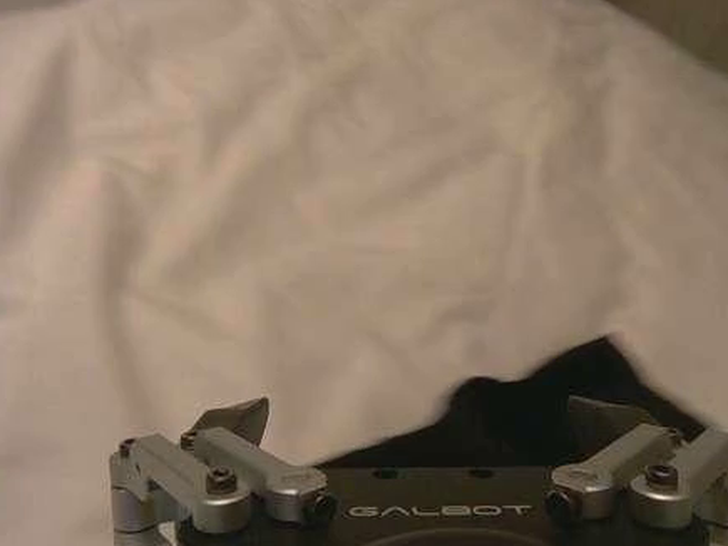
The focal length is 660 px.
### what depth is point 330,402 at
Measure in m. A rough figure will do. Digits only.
0.28

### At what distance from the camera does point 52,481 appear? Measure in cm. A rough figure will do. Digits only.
22

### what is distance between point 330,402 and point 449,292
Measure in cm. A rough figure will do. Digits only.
14

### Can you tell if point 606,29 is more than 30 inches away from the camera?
yes

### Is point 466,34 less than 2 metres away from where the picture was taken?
yes

